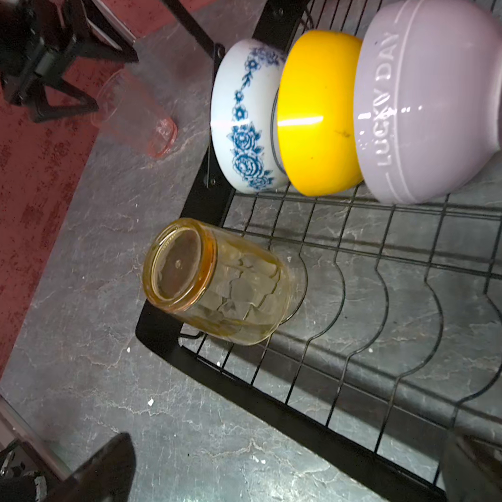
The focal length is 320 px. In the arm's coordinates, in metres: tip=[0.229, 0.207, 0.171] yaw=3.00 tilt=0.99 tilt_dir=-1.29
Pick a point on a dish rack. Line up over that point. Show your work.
Dish rack: at (419, 344)
Spot straight below the gripper: (403, 431)
Error right in the image ≈ 0.020 m
Error up in the image ≈ 0.053 m
Image right, in the arm's axes = (cos(yaw), sin(yaw)) = (cos(3.00), sin(3.00)) = (-0.990, 0.141)
Image up, in the arm's axes = (-sin(yaw), cos(yaw)) = (-0.141, -0.990)
Move = error right × image right + error up × image up = 0.020 × (-0.990, 0.141) + 0.053 × (-0.141, -0.990) = (-0.027, -0.050) m
Goal = tip + move = (0.229, 0.207) + (-0.027, -0.050) = (0.202, 0.157) m
Length of the move = √((-0.027)² + (-0.050)²) = 0.057 m
Lined up already (within 0.02 m)? 0.057 ≥ 0.02, so no
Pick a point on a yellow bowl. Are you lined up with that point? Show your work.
Yellow bowl: at (316, 130)
Spot straight below the gripper: (403, 431)
Error right in the image ≈ -0.006 m
Error up in the image ≈ 0.171 m
Image right, in the arm's axes = (cos(yaw), sin(yaw)) = (cos(3.00), sin(3.00)) = (-0.990, 0.141)
Image up, in the arm's axes = (-sin(yaw), cos(yaw)) = (-0.141, -0.990)
Move = error right × image right + error up × image up = -0.006 × (-0.990, 0.141) + 0.171 × (-0.141, -0.990) = (-0.018, -0.170) m
Goal = tip + move = (0.229, 0.207) + (-0.018, -0.170) = (0.211, 0.037) m
Length of the move = √((-0.018)² + (-0.170)²) = 0.171 m
Lined up (within 0.02 m)? 0.171 ≥ 0.02, so no
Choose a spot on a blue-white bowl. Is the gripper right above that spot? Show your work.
Blue-white bowl: at (247, 80)
Spot straight below the gripper: (403, 431)
Error right in the image ≈ -0.050 m
Error up in the image ≈ 0.221 m
Image right, in the arm's axes = (cos(yaw), sin(yaw)) = (cos(3.00), sin(3.00)) = (-0.990, 0.141)
Image up, in the arm's axes = (-sin(yaw), cos(yaw)) = (-0.141, -0.990)
Move = error right × image right + error up × image up = -0.050 × (-0.990, 0.141) + 0.221 × (-0.141, -0.990) = (0.018, -0.226) m
Goal = tip + move = (0.229, 0.207) + (0.018, -0.226) = (0.247, -0.019) m
Length of the move = √(0.018² + (-0.226)²) = 0.227 m
Lined up (within 0.02 m)? 0.227 ≥ 0.02, so no
